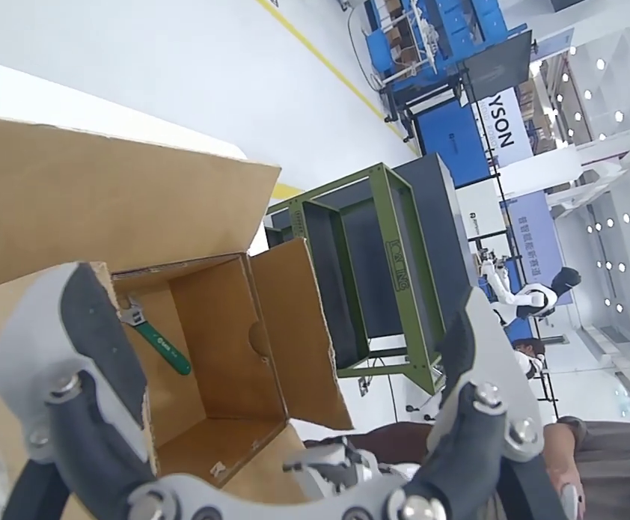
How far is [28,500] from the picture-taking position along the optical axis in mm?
66

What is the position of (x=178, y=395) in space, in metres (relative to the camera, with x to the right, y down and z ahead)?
(-0.195, 0.194, 0.489)

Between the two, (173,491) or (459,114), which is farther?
(459,114)

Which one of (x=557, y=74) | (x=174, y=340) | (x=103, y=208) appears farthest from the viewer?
(x=557, y=74)

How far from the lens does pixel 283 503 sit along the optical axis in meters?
0.38

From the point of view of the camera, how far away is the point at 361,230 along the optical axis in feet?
5.08

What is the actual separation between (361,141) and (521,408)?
4171mm

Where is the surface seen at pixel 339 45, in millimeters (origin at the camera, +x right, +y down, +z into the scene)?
(268, -2367, 3999)

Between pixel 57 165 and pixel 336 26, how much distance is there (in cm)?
462.4

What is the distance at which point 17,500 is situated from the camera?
0.07 m

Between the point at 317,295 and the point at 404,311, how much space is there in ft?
2.44

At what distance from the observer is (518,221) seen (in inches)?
218.10

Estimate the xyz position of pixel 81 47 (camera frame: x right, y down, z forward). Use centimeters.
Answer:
(-97.5, -89.3, 140.2)

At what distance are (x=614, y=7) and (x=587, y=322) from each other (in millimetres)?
4795

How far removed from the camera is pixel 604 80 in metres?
5.87

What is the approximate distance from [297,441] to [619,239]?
7.83 m

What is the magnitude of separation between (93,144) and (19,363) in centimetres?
20.1

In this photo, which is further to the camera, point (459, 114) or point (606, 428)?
point (459, 114)

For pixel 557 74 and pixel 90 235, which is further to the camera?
pixel 557 74

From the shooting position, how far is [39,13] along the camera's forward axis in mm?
1267

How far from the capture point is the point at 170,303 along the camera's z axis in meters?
0.52

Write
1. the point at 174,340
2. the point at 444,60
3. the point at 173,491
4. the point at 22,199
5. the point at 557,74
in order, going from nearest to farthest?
1. the point at 173,491
2. the point at 22,199
3. the point at 174,340
4. the point at 444,60
5. the point at 557,74

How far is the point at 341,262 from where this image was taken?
155.7 centimetres
